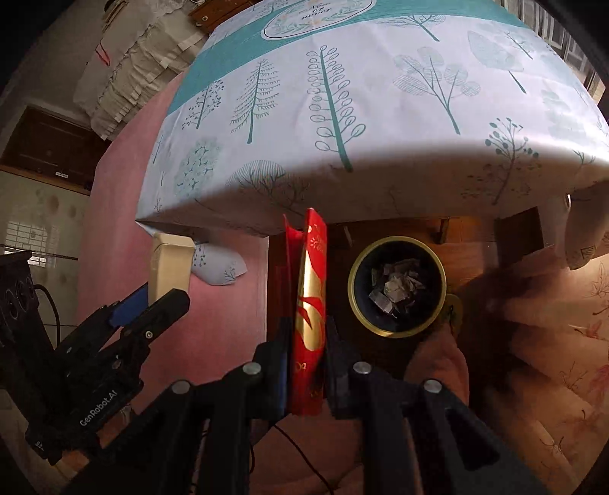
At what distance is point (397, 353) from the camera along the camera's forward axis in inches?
27.90

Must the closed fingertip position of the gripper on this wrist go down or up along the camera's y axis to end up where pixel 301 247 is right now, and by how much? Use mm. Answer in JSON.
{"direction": "up", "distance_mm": 45}

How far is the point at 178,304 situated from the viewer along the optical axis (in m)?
0.134

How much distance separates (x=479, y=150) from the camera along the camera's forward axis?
0.115 meters

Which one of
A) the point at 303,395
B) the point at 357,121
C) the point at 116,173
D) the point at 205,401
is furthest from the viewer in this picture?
the point at 116,173

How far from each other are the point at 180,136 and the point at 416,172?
0.315 meters

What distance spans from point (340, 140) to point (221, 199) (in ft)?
0.443

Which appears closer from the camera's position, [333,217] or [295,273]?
[295,273]

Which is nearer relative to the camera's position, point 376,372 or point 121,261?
point 376,372

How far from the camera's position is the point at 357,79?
156 mm

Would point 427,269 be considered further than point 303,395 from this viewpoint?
Yes

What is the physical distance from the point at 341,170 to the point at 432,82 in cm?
11.7

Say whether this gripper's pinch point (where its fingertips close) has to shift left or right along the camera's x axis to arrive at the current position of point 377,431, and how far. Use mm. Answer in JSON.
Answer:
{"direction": "right", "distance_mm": 18}

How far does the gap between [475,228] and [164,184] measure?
33.92 inches

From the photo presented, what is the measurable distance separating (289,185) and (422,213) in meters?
0.155

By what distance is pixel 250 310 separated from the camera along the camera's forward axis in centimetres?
55.0

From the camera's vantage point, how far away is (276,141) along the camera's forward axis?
0.602ft

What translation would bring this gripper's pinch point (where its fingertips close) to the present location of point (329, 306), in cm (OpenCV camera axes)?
(8.8, 12.1, 70.1)

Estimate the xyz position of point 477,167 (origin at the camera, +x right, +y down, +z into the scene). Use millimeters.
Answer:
(131, -72, 130)

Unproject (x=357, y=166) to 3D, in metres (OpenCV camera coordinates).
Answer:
(0.039, -0.072, 0.161)

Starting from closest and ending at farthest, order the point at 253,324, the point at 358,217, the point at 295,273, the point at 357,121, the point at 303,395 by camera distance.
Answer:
the point at 303,395 → the point at 295,273 → the point at 357,121 → the point at 358,217 → the point at 253,324

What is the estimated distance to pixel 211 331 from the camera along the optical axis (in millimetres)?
448

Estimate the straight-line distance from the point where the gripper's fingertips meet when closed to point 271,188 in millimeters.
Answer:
131

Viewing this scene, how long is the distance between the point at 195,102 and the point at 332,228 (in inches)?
25.83

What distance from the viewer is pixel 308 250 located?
0.113 m

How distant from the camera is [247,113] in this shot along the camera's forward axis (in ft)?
0.679

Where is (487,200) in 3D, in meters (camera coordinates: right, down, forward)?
(0.185, -0.063, 0.177)
